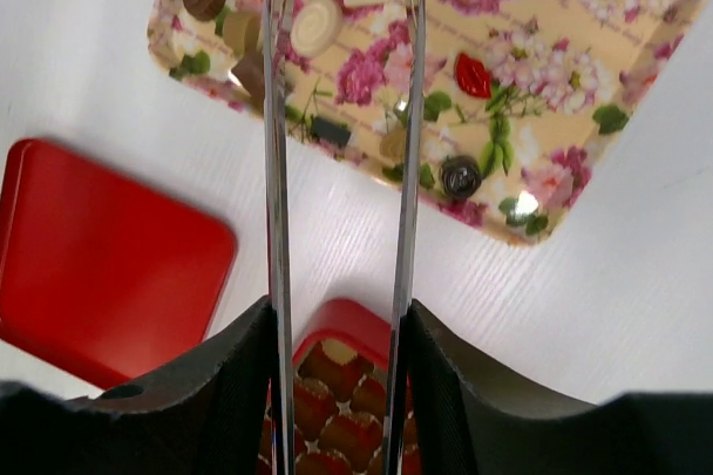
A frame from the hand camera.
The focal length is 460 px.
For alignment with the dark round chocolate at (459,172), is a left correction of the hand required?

no

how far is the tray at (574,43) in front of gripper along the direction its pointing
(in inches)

7.4 inches

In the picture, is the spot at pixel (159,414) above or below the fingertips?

below

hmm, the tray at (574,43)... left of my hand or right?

right

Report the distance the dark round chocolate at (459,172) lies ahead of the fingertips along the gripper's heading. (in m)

0.144 metres

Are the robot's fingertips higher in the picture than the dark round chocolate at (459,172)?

no

